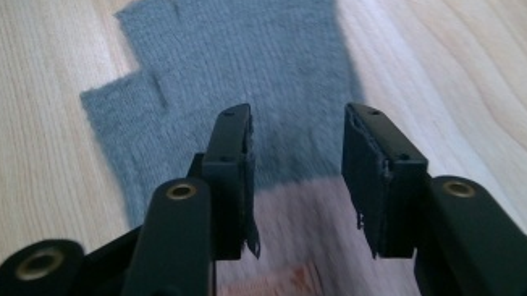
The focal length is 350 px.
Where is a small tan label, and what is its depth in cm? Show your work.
Location: (290, 285)
Opposite edges: (231, 283), (319, 283)
Span in the image = 319 - 231 = 88 px
Real span ~ 3.4 cm
Distance = focal length * real span / span in the image = 350 * 3.4 / 88 = 13.5 cm
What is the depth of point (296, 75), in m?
0.152
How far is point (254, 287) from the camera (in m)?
0.137
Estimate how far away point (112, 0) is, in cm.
17.3
